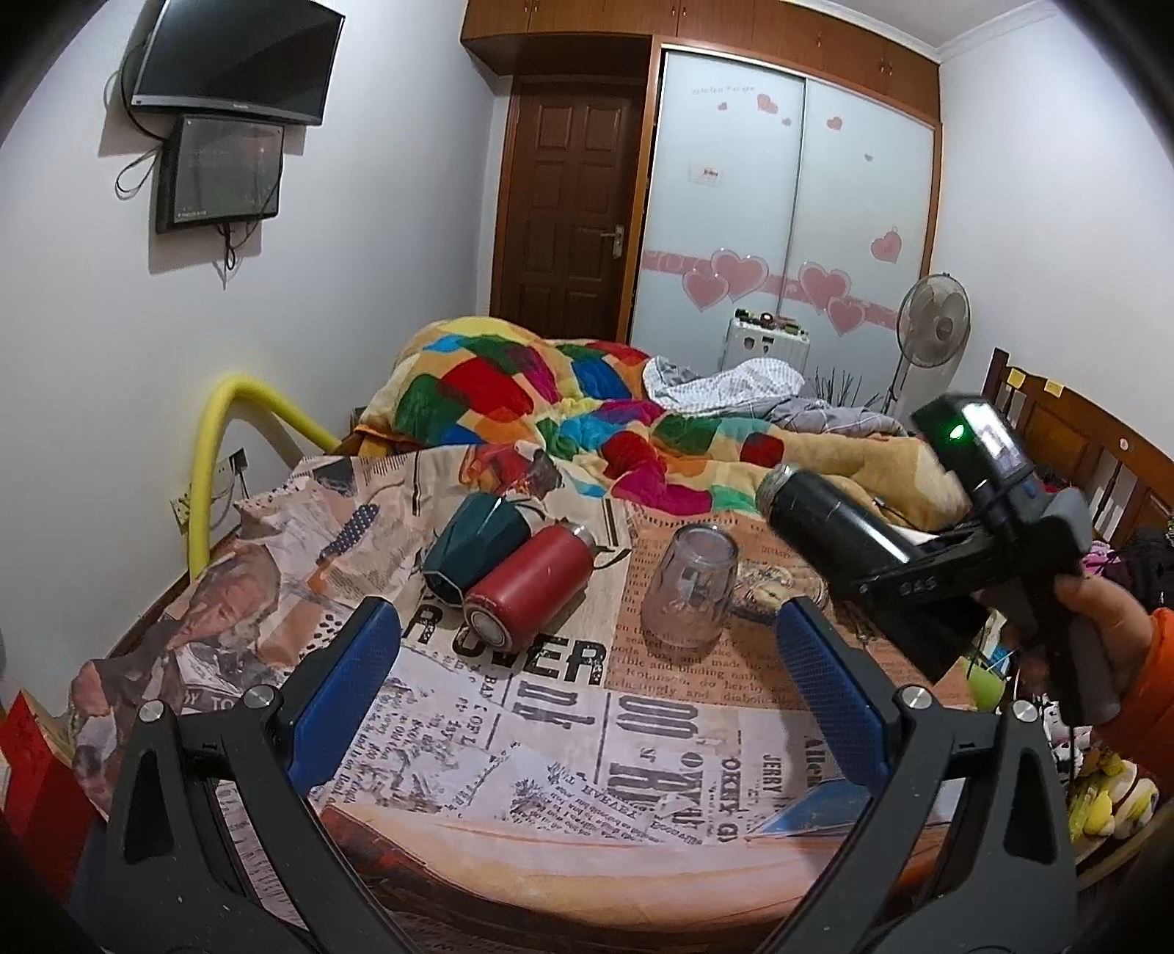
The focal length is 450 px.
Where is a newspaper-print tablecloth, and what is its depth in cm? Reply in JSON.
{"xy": [558, 705], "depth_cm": 29.2}
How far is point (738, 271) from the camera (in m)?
1.939
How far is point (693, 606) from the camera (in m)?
0.326
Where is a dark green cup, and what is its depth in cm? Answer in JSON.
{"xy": [470, 544], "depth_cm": 35.4}
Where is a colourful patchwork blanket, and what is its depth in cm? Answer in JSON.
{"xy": [558, 412], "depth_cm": 92.8}
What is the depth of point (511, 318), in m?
2.827
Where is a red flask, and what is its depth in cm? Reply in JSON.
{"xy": [529, 595], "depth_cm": 32.3}
